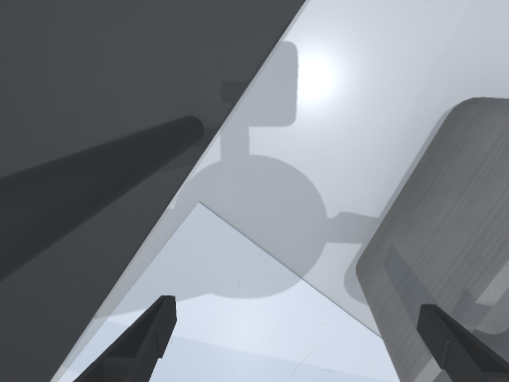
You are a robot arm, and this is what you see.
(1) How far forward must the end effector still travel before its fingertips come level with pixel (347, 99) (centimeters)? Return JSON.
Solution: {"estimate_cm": 9.4}
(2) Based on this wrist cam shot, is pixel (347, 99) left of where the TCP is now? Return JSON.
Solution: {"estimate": false}
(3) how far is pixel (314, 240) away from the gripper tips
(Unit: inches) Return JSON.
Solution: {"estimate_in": 3.9}
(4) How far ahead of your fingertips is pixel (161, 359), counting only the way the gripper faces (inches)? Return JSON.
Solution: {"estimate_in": 3.8}
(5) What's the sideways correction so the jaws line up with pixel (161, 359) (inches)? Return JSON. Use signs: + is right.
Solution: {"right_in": -3.2}
